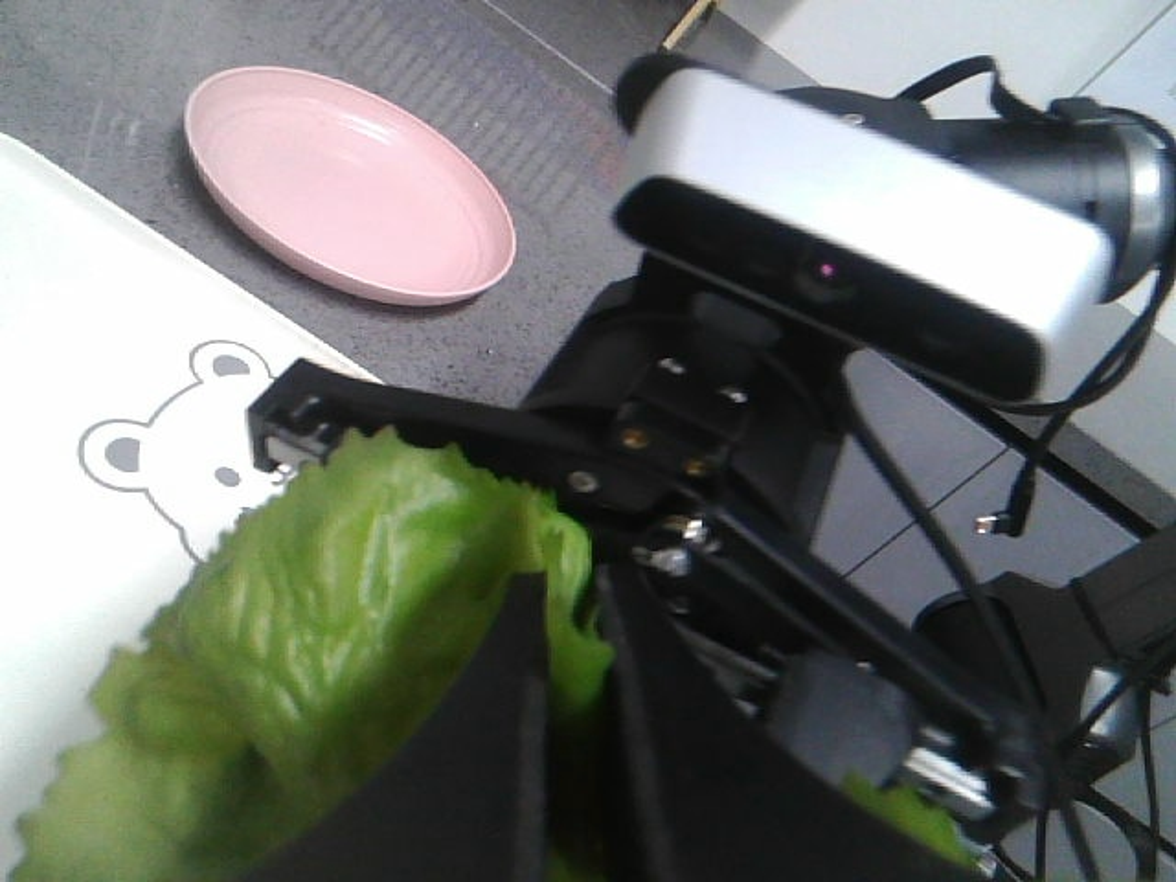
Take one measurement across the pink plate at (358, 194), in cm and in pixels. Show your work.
True size ≈ 19.3 cm
Edge pixels: (188, 101), (502, 273)
Size in pixels = √((502 − 188)² + (273 − 101)²) = 358 px
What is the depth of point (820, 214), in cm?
14.2
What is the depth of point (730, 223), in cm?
14.9
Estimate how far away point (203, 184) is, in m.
0.492
